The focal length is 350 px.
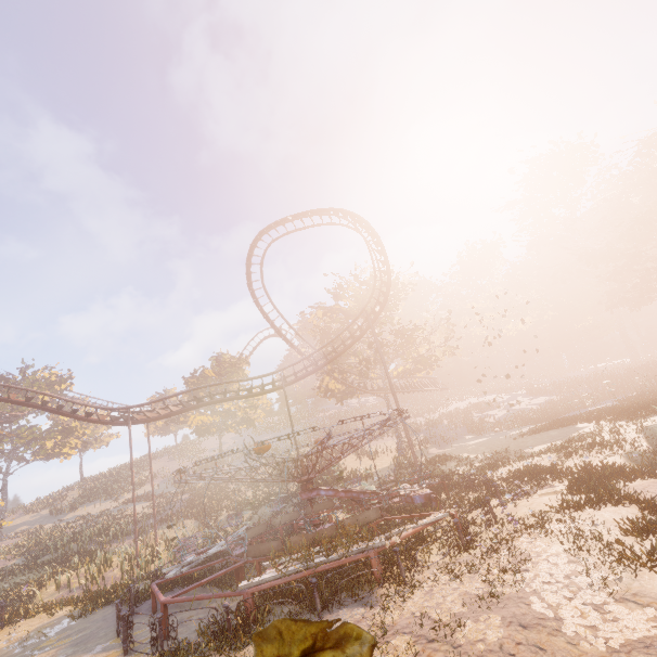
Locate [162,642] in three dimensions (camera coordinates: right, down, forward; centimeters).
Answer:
(-384, 725, 816)

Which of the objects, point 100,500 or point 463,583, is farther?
point 100,500

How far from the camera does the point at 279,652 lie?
103 cm

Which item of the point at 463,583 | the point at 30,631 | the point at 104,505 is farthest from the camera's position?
the point at 104,505

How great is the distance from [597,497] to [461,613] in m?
6.50

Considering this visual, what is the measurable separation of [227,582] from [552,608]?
39.7ft

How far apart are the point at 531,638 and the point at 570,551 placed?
2.91 m

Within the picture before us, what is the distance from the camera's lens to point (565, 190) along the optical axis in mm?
58569

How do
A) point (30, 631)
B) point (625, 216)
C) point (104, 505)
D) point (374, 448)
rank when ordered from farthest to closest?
point (625, 216), point (104, 505), point (374, 448), point (30, 631)

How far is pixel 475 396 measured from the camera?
60.3 m

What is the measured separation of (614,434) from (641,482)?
498 cm

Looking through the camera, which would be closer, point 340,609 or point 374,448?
point 340,609

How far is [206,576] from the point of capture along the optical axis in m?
14.7

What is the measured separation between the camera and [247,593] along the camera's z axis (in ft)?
27.6

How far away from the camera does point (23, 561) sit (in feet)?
95.4

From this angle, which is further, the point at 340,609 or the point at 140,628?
the point at 140,628

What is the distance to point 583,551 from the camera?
283 inches

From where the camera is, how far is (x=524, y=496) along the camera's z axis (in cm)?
1130

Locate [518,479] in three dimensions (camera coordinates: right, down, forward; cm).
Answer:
(793, 630, 1443)

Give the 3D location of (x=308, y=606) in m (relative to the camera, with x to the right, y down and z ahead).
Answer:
(-0.45, 6.33, 7.98)

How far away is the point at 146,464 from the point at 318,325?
4580 cm

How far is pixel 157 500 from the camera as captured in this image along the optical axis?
42276mm

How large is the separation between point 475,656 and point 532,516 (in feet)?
19.9
